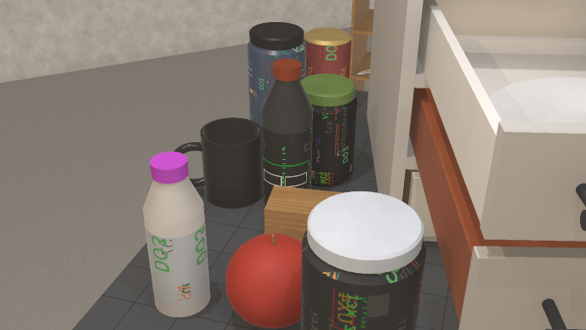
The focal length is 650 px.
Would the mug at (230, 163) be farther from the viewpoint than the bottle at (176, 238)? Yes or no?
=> yes
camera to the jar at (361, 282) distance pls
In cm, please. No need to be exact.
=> 42 centimeters
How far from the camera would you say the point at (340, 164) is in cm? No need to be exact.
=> 76 centimeters
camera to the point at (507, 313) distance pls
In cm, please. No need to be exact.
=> 40 centimeters
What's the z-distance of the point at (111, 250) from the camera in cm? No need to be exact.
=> 205 centimeters
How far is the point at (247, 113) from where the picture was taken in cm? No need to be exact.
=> 290 centimeters
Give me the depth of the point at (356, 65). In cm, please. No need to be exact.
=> 282 centimeters
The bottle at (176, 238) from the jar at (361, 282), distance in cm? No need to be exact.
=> 19 centimeters
